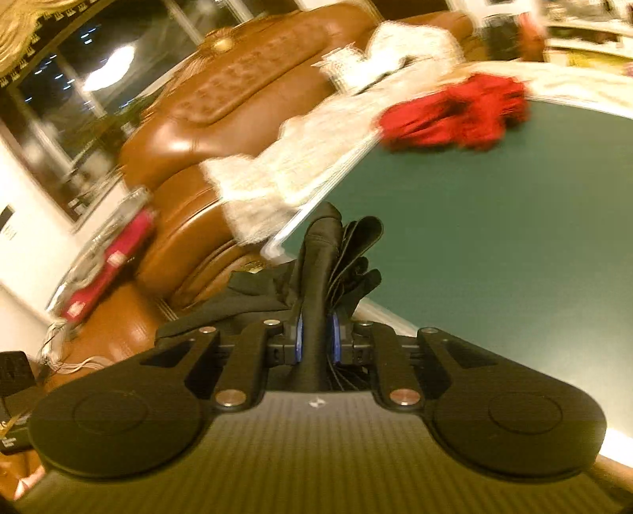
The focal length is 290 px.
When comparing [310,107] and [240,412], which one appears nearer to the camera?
[240,412]

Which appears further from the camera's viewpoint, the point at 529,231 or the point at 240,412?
the point at 529,231

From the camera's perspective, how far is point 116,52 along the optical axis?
1709mm

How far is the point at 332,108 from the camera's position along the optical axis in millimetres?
1185

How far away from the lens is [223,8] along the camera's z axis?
2027 mm

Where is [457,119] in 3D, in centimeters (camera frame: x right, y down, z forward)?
(24.2, -21.8, 44.2)

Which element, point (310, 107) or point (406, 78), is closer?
point (406, 78)

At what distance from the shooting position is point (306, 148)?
3.316ft

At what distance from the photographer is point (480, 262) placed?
0.314 meters

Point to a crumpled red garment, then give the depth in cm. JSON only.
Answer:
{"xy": [455, 115], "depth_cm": 44.5}

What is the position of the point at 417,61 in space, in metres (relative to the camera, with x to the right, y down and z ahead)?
(0.461, -0.853, 1.134)

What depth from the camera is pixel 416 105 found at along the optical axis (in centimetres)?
49.7

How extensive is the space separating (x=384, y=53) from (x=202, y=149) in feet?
3.283

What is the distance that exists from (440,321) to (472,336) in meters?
0.041

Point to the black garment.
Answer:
[321, 253]

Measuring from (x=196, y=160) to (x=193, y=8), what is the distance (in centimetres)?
211.3

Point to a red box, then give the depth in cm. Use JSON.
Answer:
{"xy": [107, 265], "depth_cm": 57.2}

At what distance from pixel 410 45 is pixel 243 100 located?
865 mm

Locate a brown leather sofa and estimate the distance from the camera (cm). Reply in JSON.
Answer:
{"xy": [222, 103], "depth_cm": 119.3}

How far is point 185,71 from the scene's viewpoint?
119.1 cm

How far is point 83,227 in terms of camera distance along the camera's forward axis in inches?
46.56
